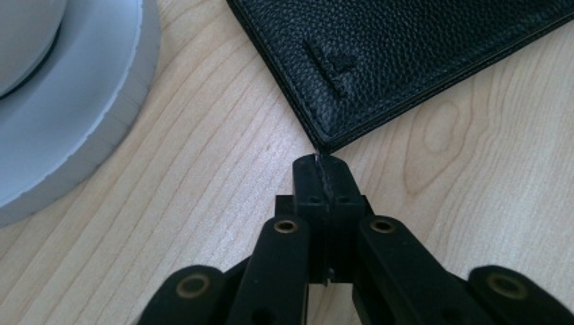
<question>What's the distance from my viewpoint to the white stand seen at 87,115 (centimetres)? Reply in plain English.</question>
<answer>The camera is separated from the white stand seen at 87,115 by 11.2 cm.</answer>
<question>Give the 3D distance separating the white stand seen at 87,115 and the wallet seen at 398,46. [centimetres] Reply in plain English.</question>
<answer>Measured point to point, the white stand seen at 87,115 and the wallet seen at 398,46 are 12.4 cm apart.</answer>
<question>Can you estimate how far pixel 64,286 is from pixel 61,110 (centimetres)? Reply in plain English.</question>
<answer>Pixel 64,286 lies at a distance from pixel 61,110 of about 6.7 cm.</answer>
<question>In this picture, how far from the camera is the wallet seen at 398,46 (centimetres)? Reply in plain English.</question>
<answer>The depth of the wallet seen at 398,46 is 11.5 cm.</answer>
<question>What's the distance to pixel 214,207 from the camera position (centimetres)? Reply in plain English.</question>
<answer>From the lens, pixel 214,207 is about 11.6 cm away.</answer>
